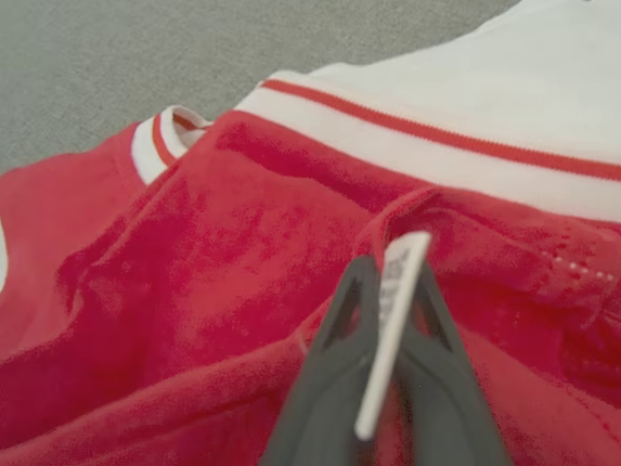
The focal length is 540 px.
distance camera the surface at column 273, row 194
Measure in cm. 13.2 centimetres
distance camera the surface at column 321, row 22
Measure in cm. 23.9 centimetres
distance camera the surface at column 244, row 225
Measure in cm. 13.2 centimetres
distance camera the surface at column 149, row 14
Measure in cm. 30.7 centimetres
